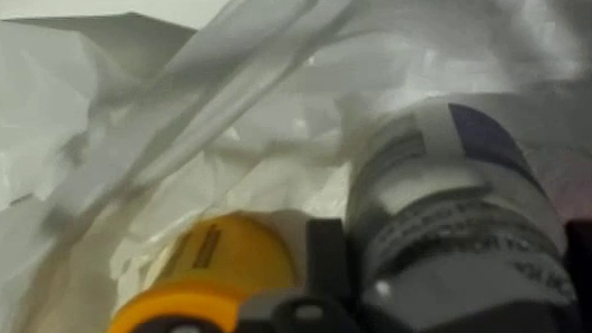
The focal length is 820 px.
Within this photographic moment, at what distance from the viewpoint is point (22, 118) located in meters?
0.24

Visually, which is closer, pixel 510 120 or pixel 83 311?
pixel 510 120

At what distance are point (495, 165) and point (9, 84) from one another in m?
0.14

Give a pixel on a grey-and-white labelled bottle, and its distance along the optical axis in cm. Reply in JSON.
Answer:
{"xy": [462, 211], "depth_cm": 14.7}

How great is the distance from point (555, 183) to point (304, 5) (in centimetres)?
8.6

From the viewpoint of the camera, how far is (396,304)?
0.14 m

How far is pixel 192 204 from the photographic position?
24.0cm

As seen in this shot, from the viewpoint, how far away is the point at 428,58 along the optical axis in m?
0.22

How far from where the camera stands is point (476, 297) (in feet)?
0.47

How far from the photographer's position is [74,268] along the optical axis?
0.814ft

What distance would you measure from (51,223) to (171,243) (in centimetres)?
3.5

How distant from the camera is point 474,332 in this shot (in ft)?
0.47

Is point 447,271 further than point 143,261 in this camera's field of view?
No

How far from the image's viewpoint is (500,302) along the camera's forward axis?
141 mm

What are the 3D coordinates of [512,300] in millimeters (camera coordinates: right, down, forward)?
(37, 23, 141)

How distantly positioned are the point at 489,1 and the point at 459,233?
0.09 metres

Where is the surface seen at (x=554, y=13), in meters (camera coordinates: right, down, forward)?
(0.067, -0.040, 0.210)

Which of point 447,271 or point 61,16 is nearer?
point 447,271
